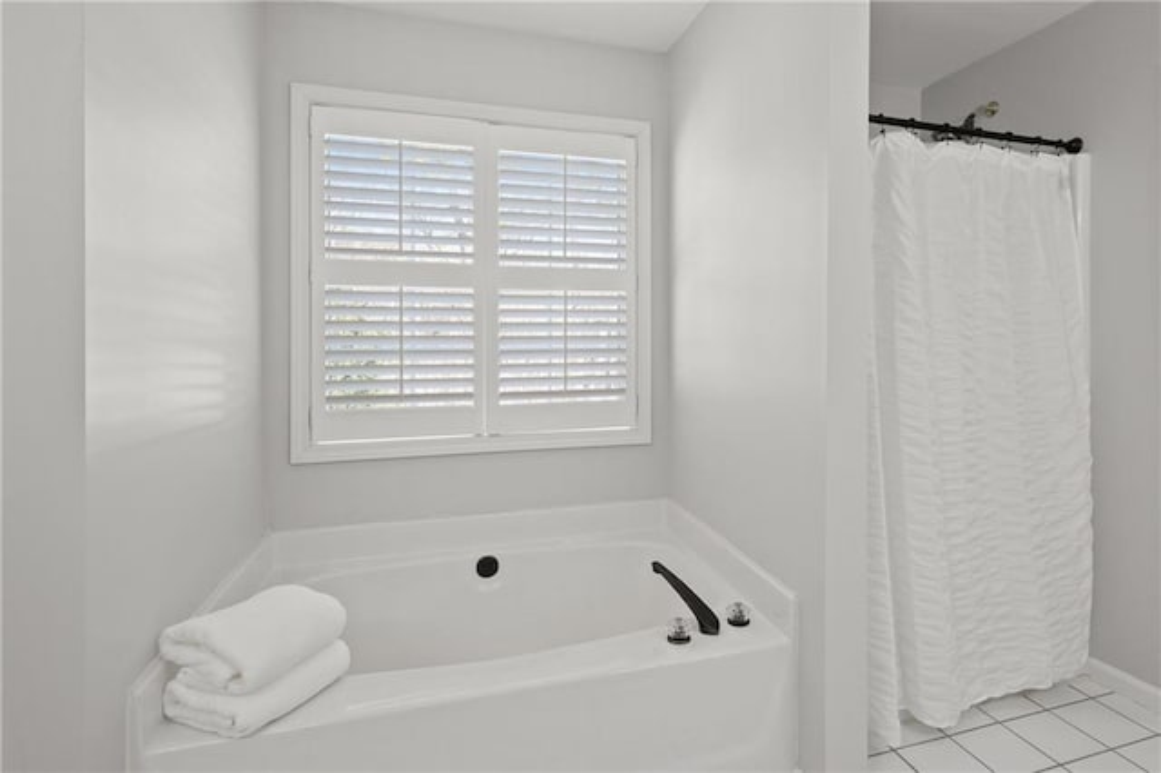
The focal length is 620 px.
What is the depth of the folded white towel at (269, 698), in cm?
126.8
